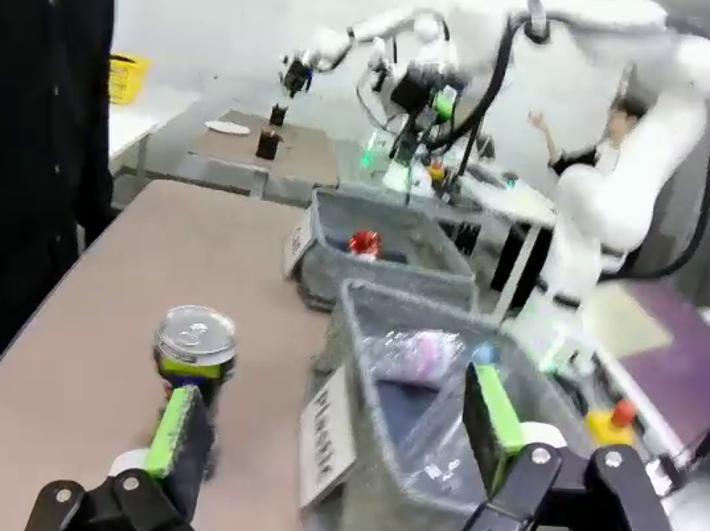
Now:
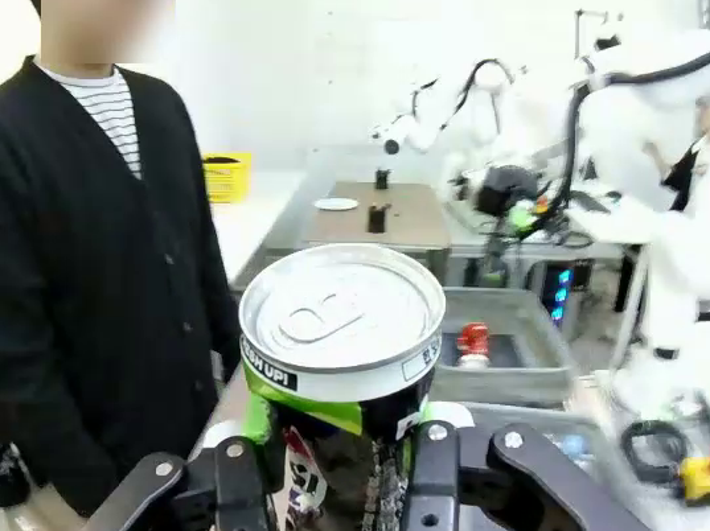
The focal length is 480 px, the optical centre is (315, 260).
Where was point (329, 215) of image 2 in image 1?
[219, 136]
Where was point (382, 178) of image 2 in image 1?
[279, 115]
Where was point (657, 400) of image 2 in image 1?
[555, 352]
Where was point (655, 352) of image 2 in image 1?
[553, 299]
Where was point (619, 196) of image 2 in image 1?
[514, 178]
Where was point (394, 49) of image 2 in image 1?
out of view
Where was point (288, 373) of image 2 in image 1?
moved
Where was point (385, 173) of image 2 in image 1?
[282, 110]
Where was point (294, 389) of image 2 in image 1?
moved
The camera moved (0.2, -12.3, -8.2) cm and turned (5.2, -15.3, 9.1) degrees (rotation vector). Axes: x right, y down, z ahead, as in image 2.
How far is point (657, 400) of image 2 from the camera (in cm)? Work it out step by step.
Match in image 1: (555, 352)
Lens distortion: too large to triangulate
Depth by eye ≈ 73.9 cm
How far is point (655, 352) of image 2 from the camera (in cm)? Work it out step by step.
Match in image 1: (553, 299)
Lens distortion: too large to triangulate
Depth by eye ≈ 73.9 cm
